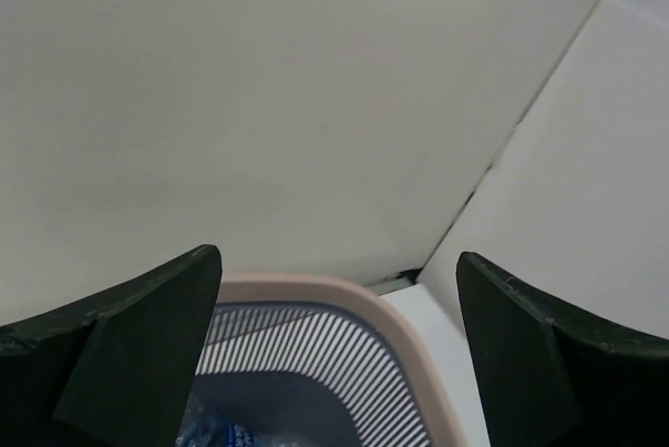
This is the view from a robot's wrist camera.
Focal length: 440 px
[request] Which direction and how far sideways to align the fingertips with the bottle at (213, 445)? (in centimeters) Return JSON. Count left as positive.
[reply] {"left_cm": 10.7}
